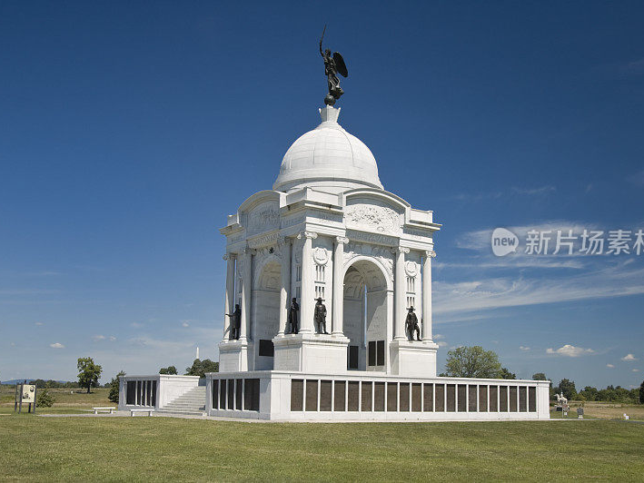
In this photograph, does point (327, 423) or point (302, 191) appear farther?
point (302, 191)

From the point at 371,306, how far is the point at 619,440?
20.3m

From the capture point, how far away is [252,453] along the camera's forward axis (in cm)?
2479

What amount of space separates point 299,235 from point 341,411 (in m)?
12.5

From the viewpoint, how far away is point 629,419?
5697 cm

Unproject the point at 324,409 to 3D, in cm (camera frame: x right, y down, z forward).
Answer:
(15, 918, 4009)

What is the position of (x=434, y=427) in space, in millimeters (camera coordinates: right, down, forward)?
(5757, 9494, 37347)

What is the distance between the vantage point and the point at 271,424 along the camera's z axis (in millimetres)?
35090

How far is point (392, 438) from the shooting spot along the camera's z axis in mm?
31547

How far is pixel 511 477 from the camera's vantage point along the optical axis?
2149 centimetres

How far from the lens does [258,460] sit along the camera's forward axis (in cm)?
2307

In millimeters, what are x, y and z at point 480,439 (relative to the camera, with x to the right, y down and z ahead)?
(7322, 9194, 33831)

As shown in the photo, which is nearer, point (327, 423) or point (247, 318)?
point (327, 423)

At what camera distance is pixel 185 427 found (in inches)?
1288

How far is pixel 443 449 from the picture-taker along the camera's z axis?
94.9 ft

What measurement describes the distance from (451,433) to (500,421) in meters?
9.17

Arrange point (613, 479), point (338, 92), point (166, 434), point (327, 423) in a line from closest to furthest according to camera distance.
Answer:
point (613, 479), point (166, 434), point (327, 423), point (338, 92)

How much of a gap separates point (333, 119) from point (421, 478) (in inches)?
1613

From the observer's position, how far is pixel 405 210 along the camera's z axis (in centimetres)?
5260

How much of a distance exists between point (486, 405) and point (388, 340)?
828 centimetres

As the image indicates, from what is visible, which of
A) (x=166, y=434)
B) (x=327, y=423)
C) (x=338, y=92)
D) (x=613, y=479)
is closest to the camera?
(x=613, y=479)

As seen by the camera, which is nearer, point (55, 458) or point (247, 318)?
point (55, 458)

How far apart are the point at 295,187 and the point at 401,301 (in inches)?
445
